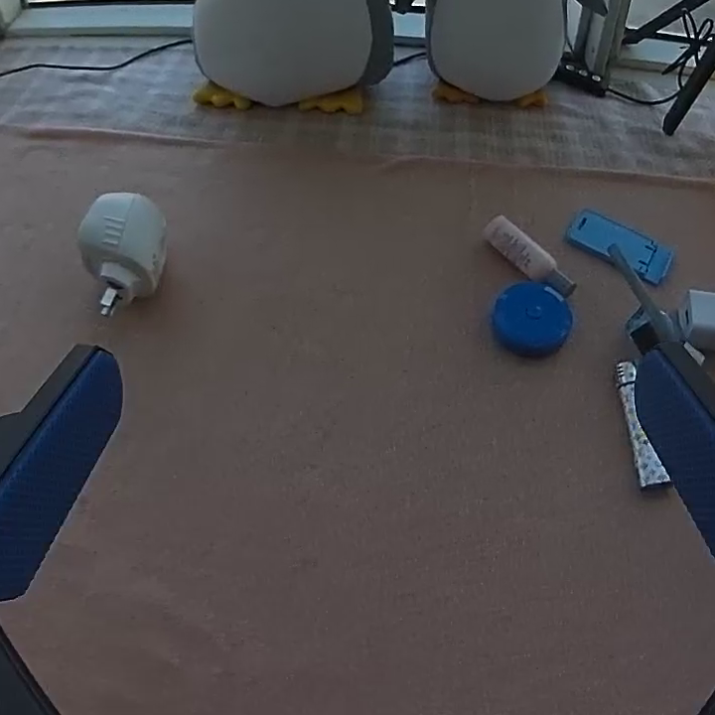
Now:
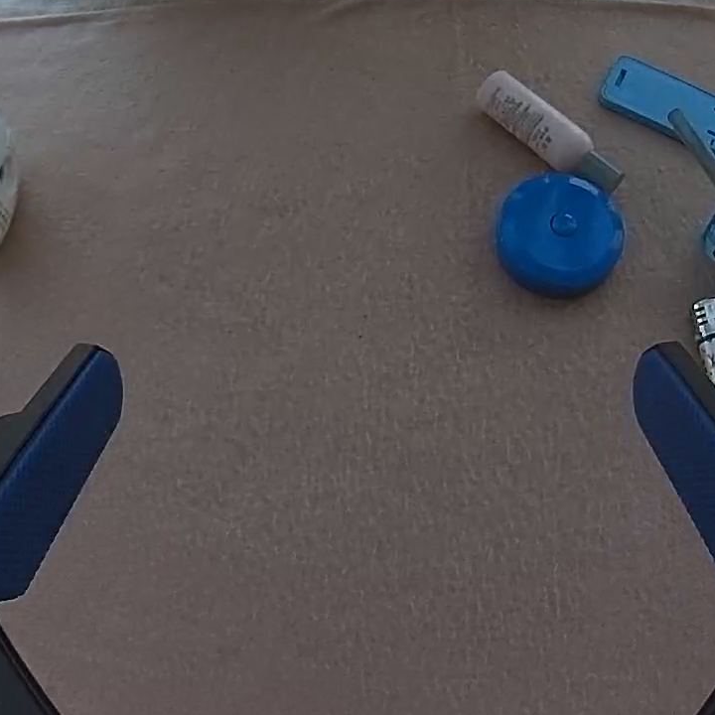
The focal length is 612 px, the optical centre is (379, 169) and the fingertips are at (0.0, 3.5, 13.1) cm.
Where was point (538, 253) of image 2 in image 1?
[517, 329]
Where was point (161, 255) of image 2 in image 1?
[271, 313]
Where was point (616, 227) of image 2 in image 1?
[568, 317]
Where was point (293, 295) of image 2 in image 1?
[359, 344]
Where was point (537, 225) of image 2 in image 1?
[518, 312]
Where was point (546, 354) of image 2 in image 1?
[519, 391]
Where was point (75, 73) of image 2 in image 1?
[197, 186]
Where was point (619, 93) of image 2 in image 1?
[579, 234]
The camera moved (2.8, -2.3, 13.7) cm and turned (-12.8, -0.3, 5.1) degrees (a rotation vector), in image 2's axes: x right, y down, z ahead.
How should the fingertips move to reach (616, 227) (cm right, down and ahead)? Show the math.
In image 1: (568, 317)
Lens distortion: too large to triangulate
Depth by eye ≈ 21.7 cm
Right of the camera ≈ 8.9 cm
Down from the camera ≈ 2.2 cm
From the fingertips = (right, down, depth) - fingertips = (8.9, 2.2, 21.7) - (0.0, 3.5, 13.1) = (8.9, -1.3, 8.6) cm
Between the fingers? no
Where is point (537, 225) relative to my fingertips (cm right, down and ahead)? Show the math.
In image 1: (518, 312)
Lens distortion: too large to triangulate
Depth by eye ≈ 21.8 cm
Right of the camera ≈ 5.8 cm
Down from the camera ≈ 2.1 cm
From the fingertips = (right, down, depth) - fingertips = (5.8, 2.1, 21.8) - (0.0, 3.5, 13.1) = (5.8, -1.4, 8.7) cm
Between the fingers? no
